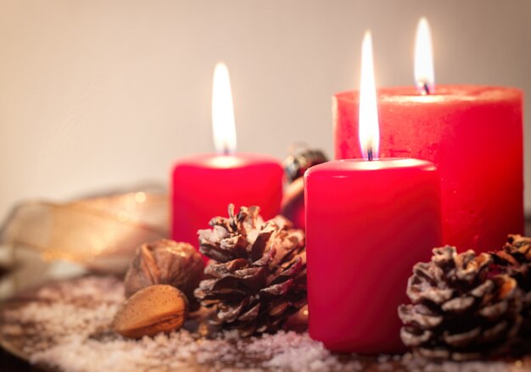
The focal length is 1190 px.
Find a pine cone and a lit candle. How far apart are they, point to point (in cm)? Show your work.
Pine cone: at (253, 270), depth: about 53.5 cm
Lit candle: at (366, 237), depth: about 50.6 cm
Difference in the image plane: about 5.1 cm
Depth difference = 53.5 - 50.6 = 2.9 cm
Total distance = sqrt(difference in the image plane^2 + depth difference^2) = sqrt(5.1^2 + 2.9^2) = 5.9 cm
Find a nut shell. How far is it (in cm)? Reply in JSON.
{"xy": [165, 268], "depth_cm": 58.0}
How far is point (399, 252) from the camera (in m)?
0.506
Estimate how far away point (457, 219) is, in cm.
55.0
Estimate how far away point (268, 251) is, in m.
0.542
